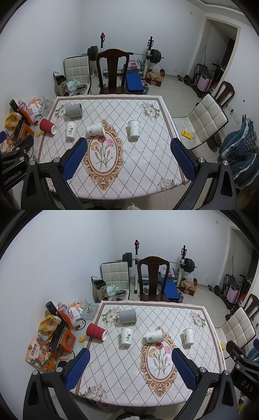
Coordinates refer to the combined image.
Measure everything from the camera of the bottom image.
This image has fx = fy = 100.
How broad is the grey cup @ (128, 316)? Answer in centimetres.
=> around 10.1 cm
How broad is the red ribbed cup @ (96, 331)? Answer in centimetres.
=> around 7.5 cm
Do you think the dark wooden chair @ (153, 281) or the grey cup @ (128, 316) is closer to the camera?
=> the grey cup
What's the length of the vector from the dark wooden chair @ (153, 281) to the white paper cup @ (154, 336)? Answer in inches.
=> around 36.9 in
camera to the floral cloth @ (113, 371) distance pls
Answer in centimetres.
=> around 44.5 cm
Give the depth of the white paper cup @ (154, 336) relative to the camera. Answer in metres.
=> around 0.501 m
